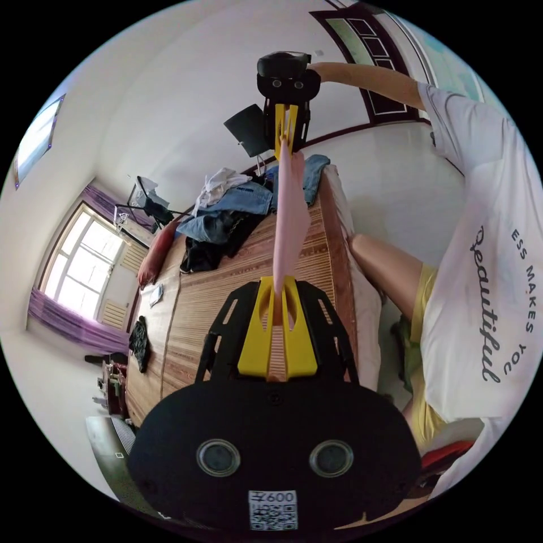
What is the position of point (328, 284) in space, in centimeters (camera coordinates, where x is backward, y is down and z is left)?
(-65.9, 3.0, -22.9)

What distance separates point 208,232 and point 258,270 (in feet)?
1.369

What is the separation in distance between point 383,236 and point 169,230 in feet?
8.149

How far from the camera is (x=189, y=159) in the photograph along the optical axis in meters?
2.563

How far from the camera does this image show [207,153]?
250.4 centimetres

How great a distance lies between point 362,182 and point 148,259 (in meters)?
2.876

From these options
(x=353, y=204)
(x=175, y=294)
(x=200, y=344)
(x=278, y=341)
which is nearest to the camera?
(x=278, y=341)

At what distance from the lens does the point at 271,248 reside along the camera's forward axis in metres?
0.893

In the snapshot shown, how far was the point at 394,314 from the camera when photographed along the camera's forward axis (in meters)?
1.123

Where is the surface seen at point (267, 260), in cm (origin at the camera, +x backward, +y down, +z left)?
(-88.3, -9.5, 4.3)

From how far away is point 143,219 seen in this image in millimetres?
3257

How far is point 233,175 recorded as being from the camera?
992 mm

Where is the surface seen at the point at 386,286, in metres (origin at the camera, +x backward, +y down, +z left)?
(-0.595, 0.038, -0.481)

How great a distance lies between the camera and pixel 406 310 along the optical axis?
527 millimetres

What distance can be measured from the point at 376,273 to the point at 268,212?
2.459 feet

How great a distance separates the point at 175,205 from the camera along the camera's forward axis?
3676 mm

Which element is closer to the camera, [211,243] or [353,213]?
[211,243]

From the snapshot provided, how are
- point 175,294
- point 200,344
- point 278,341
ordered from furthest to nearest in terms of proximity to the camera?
1. point 175,294
2. point 200,344
3. point 278,341

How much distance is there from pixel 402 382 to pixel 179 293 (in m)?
2.000

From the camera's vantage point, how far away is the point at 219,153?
8.454 ft

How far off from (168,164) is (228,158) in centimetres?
139.0

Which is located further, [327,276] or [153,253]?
[153,253]
